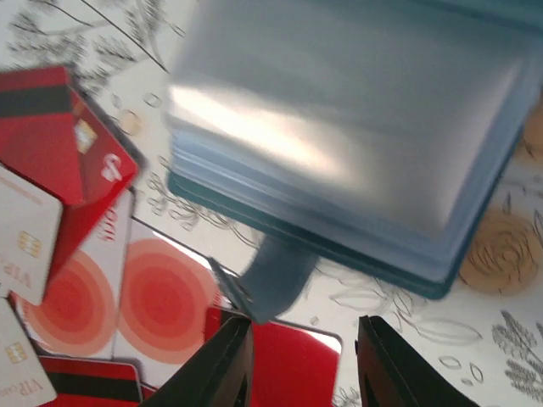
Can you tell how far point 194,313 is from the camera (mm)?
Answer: 148 mm
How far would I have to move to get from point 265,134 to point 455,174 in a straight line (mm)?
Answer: 56 mm
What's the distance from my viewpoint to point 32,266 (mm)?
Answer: 169 mm
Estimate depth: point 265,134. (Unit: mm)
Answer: 109 mm
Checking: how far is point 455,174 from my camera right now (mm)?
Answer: 98 mm
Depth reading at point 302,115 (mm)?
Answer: 106 mm
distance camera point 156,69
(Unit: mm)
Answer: 137 mm
